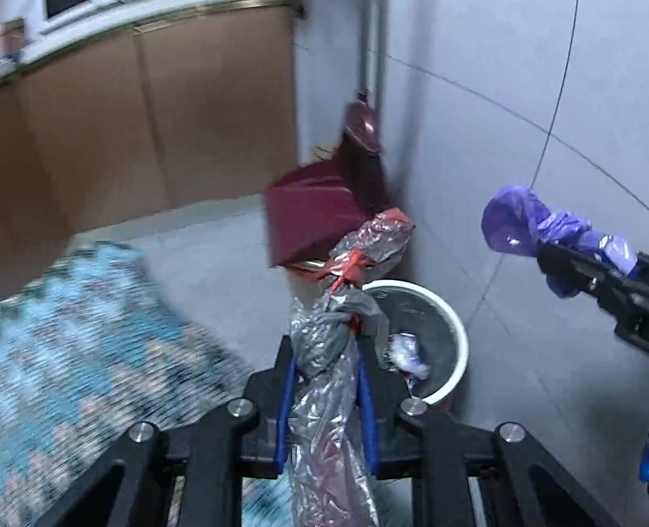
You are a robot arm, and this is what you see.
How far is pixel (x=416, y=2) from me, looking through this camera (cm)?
around 45.3 centimetres
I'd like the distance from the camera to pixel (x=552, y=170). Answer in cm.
around 32.0 centimetres
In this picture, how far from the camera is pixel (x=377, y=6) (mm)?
around 425 millimetres
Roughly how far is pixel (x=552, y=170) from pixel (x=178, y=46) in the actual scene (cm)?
around 94.0 centimetres
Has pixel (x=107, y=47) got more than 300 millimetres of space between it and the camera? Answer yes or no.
yes
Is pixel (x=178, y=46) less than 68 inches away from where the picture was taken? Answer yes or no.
yes
